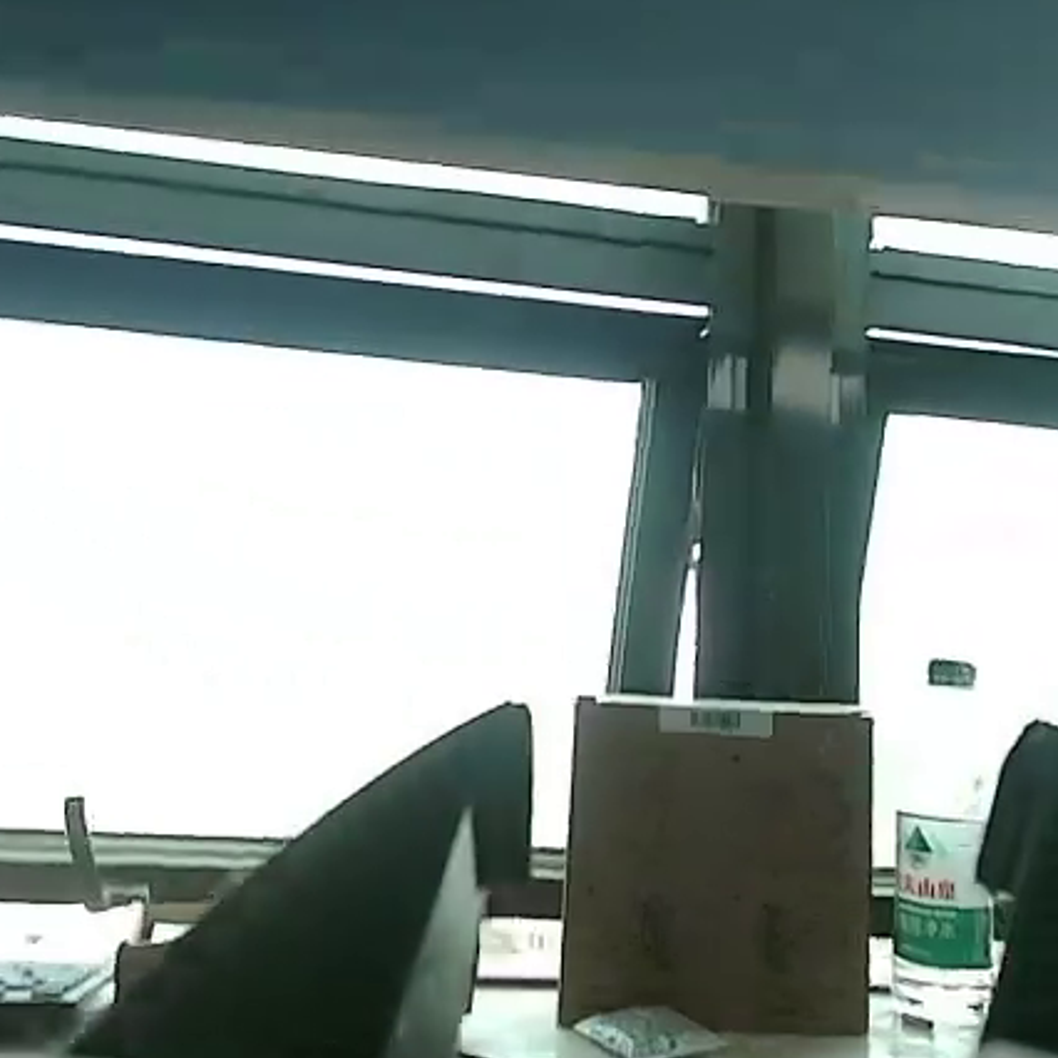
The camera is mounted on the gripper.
Would a gripper nudging the bottle located at column 937, row 853 straight to the image's vertical midline push it right or left?
Answer: left
If the cardboard box located at column 714, row 863 were slid straight up to the top edge of the photo, would it still be in the right half?
Answer: yes
For a narrow frame that holds only half the photo, right or left, which half should go in so the cardboard box located at column 714, row 863 is excluded?
Answer: left
Which vertical edge of the picture, right or left, is nearest to the bottle located at column 937, row 853?
Answer: right
